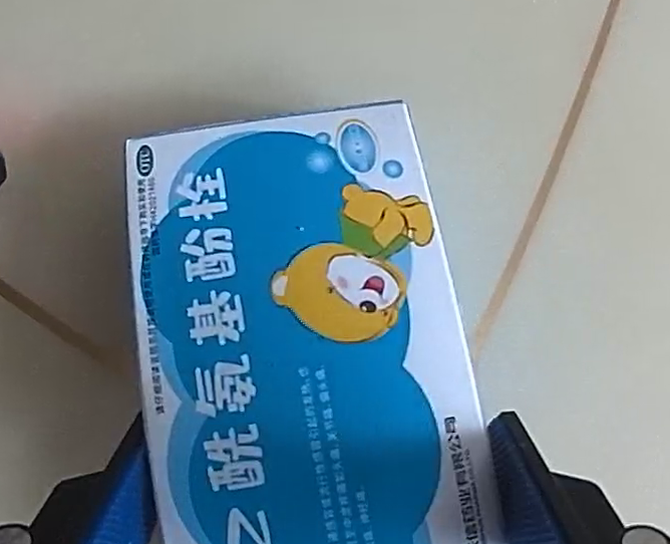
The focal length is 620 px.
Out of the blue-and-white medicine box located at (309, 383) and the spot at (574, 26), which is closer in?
Pretty sure it's the blue-and-white medicine box located at (309, 383).
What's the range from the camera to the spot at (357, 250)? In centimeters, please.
Estimated at 12 centimeters.
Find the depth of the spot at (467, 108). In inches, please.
Around 6 inches.
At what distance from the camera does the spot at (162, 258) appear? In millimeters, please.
The depth is 114 millimeters.
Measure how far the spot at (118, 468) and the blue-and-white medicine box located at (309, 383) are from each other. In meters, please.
Straight line: 0.04 meters.
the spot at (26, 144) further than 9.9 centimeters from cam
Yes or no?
yes
